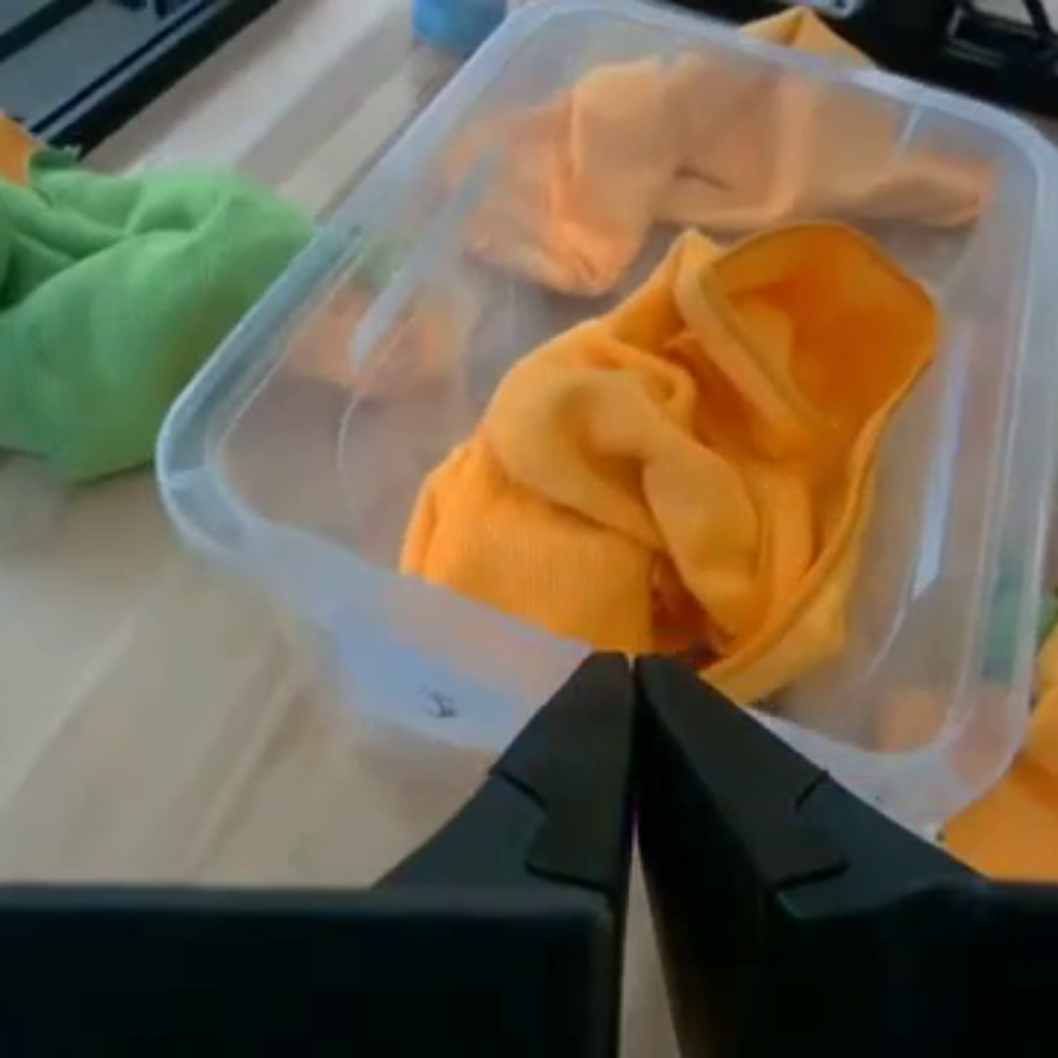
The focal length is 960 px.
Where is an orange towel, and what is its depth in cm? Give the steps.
Position in the image: (709, 442)
Endpoints: (522, 361), (871, 493)
Size in the image = sqrt((871 - 522)^2 + (493 - 361)^2) = 373 px
True size ≈ 12.3 cm
Depth = focal length * true size / size in the image = 960 * 12.3 / 373 = 31.7 cm
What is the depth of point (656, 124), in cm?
35.3
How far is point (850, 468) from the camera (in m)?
0.30
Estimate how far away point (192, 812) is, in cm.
30.6
